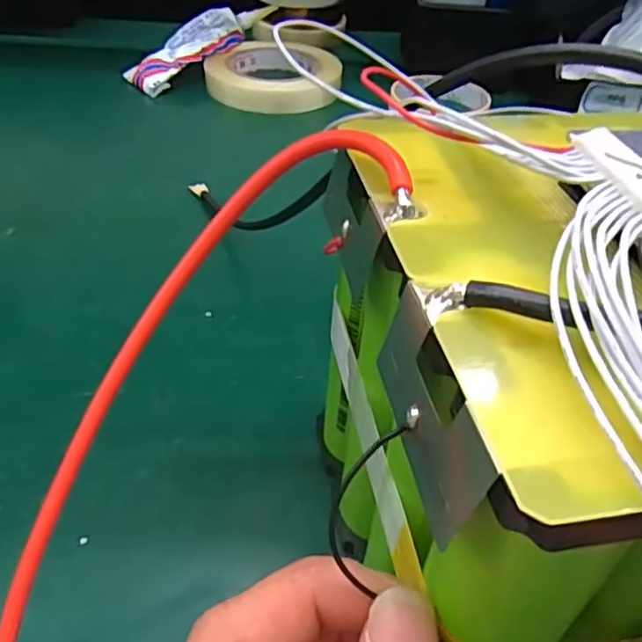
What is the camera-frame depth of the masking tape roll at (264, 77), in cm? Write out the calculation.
Opposite edges: (204, 74), (341, 83)
Actual size across the line of sight ≈ 12.3 cm
Size in the image = sqrt((341 - 204)^2 + (83 - 74)^2) = 137 px
Focal length ≈ 620 px
Depth = focal length * actual size / size in the image = 620 * 12.3 / 137 = 55.7 cm
